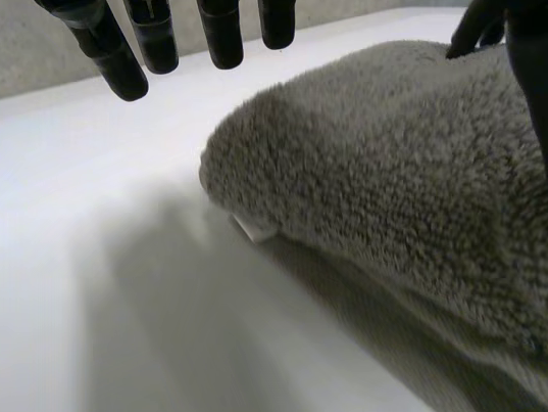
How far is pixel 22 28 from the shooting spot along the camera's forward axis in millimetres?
556

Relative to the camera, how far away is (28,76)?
1.898 feet

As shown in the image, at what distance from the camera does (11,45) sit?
21.91 inches

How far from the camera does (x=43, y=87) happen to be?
1.942 feet

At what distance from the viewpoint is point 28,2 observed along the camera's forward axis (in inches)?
21.57

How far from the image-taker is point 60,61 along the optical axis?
0.593 meters

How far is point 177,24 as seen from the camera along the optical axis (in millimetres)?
652
